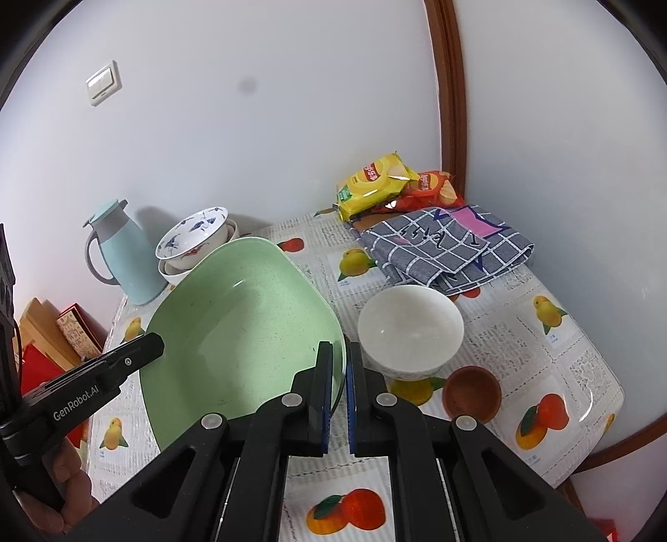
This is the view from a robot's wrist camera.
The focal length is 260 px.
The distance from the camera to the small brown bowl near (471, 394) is 24.1cm.
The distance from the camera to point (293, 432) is 6.5cm.
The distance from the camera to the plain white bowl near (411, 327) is 33.3cm.
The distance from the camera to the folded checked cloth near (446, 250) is 39.3cm.
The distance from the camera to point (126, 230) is 39.4cm.
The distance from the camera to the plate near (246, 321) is 15.9cm.
